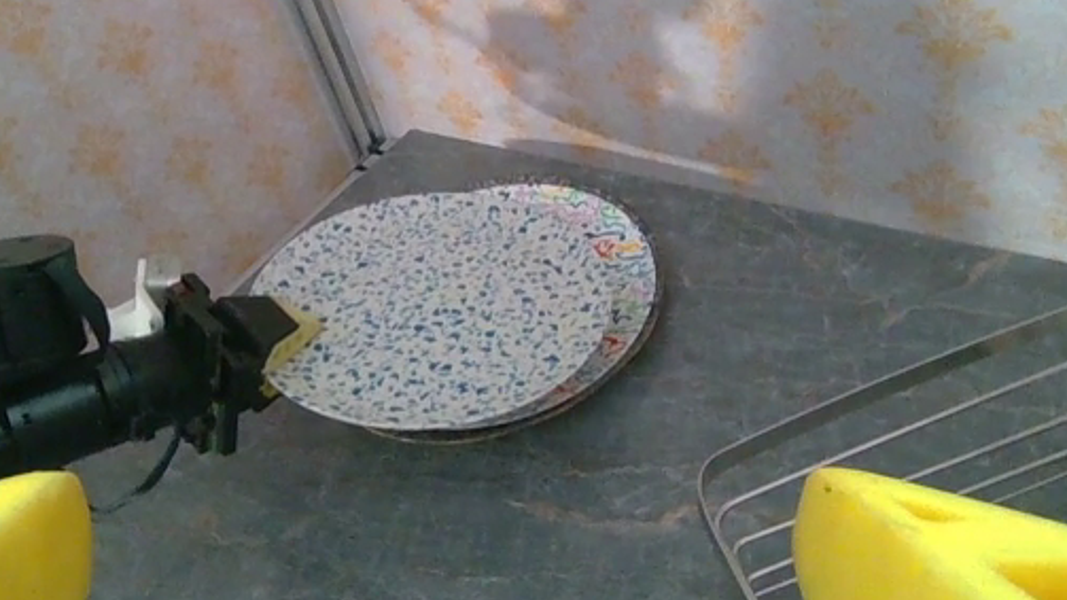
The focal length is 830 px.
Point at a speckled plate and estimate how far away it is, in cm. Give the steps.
Location: (461, 306)
Edge pixels: (323, 334), (606, 277)
Size in the image = √((606 − 323)² + (334 − 277)²) = 289 px
Actual size ≈ 19.8 cm
Distance from the camera = focal length × actual size ÷ size in the image = 830 × 19.8 ÷ 289 = 56.9 cm
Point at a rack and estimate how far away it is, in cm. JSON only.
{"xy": [998, 418], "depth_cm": 46.3}
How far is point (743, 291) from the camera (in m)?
0.589
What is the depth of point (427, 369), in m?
0.536
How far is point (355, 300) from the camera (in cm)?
58.5
